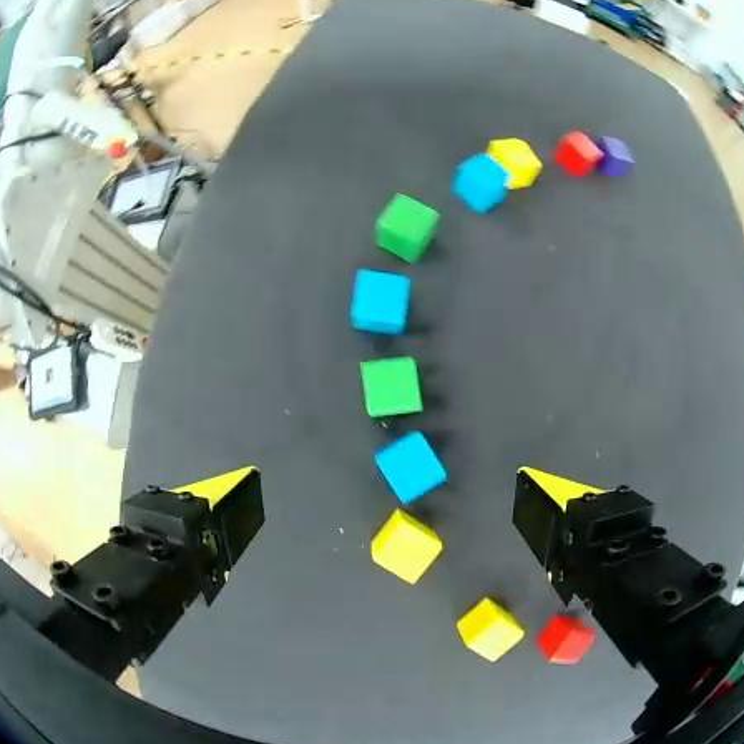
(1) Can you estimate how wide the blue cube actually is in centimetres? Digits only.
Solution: 3.1
